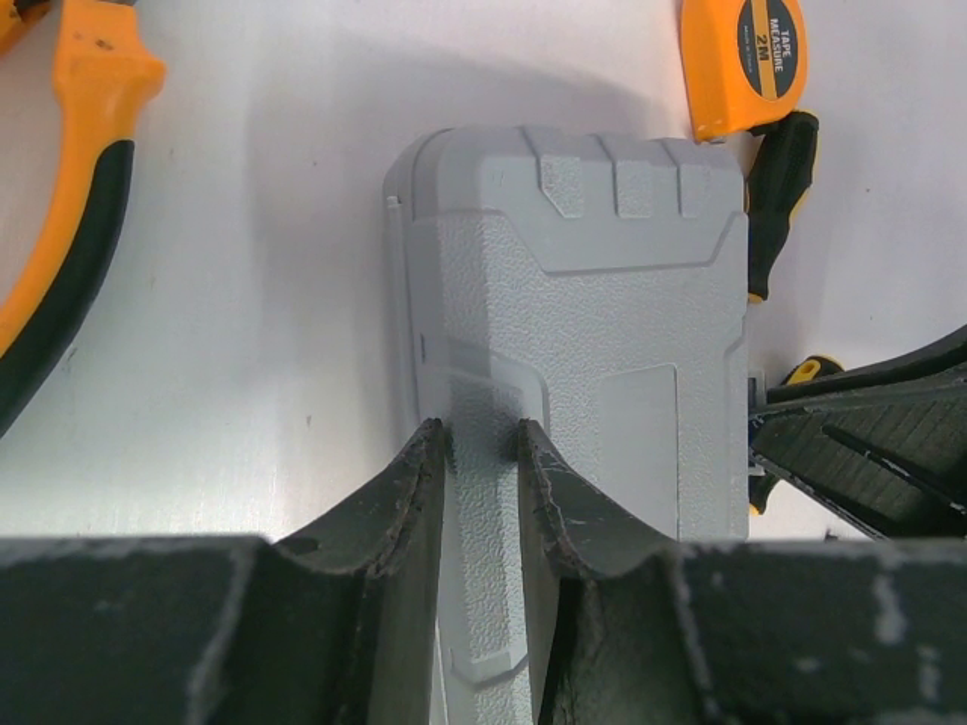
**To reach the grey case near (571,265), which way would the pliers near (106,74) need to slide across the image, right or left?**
right

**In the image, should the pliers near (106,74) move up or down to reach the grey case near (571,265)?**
down

